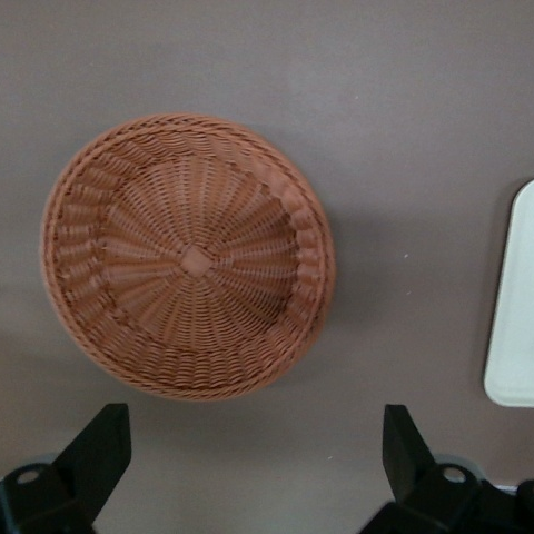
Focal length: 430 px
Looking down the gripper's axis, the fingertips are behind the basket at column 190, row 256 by 0.310 m.
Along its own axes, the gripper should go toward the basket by 0.096 m left and 0.019 m up.
